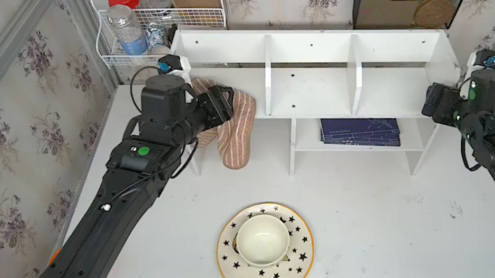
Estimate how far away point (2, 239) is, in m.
0.779
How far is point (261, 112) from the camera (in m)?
0.826
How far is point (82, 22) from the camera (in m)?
1.049
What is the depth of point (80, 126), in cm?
107.4
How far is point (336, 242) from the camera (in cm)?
89.5
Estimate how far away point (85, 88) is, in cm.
110.3
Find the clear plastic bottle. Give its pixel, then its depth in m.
(130, 37), 0.924 m
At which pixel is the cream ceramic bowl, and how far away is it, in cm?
(262, 239), 87.2 cm
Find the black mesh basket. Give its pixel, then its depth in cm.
(371, 7), 98.4 cm
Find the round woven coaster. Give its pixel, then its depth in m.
(437, 12), 0.989 m
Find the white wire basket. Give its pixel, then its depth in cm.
(140, 9), 93.2 cm
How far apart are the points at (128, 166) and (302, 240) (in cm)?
49.0
